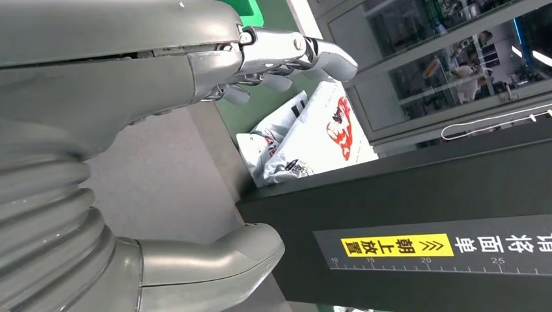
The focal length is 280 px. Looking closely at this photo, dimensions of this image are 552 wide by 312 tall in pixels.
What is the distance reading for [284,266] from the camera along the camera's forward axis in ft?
1.059
